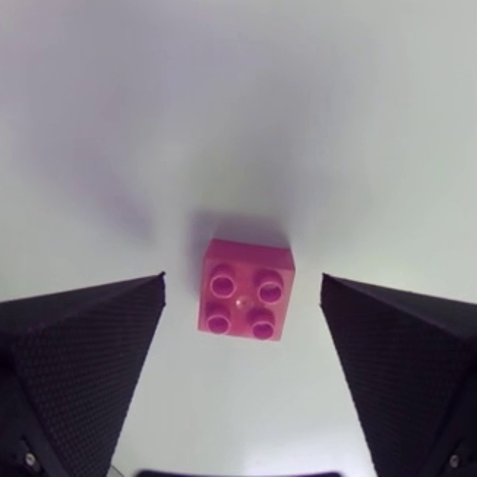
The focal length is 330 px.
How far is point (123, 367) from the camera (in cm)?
8.0
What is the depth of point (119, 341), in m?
0.077
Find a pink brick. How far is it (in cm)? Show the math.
Position in the image: (249, 271)
Edges: (201, 284), (288, 296)
Span in the image = √((288 - 201)² + (296 - 284)²) = 88 px
Real span ≈ 3.1 cm
Distance from the camera = focal length × real span / span in the image = 330 × 3.1 / 88 = 11.6 cm
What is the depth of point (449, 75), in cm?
11.1
